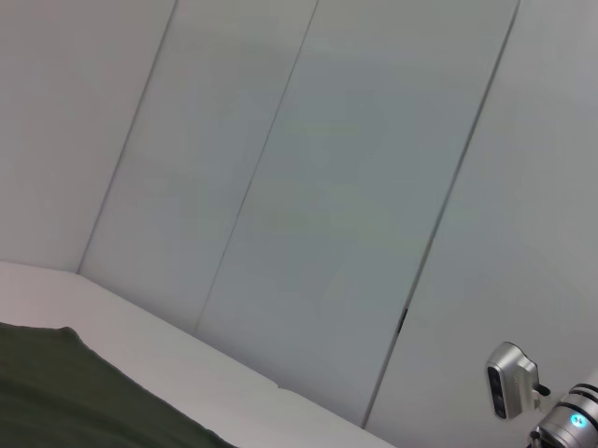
Tell me if the surface at (162,418) is beyond 26 cm from the camera. Answer: yes
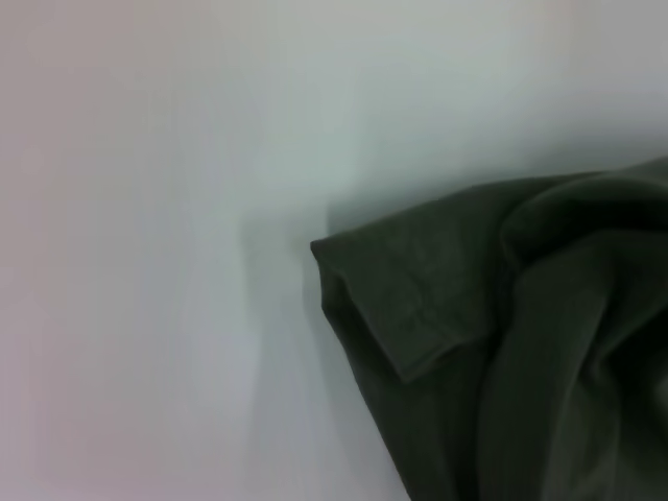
Tell me if the surface at (375,152) is beyond 10 cm from the camera. Answer: yes
